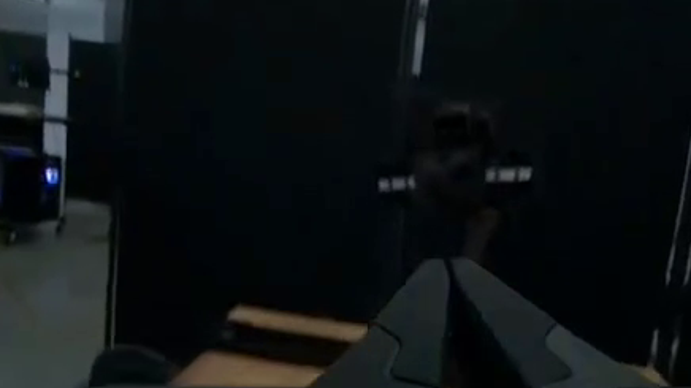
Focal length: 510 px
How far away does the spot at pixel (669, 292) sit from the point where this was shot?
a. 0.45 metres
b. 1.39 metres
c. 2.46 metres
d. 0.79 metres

b. 1.39 metres

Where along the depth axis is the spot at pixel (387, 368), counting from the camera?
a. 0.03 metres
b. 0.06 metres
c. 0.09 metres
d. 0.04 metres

b. 0.06 metres

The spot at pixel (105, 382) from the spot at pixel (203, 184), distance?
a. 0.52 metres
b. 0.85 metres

b. 0.85 metres

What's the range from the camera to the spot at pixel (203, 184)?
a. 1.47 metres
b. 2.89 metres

a. 1.47 metres

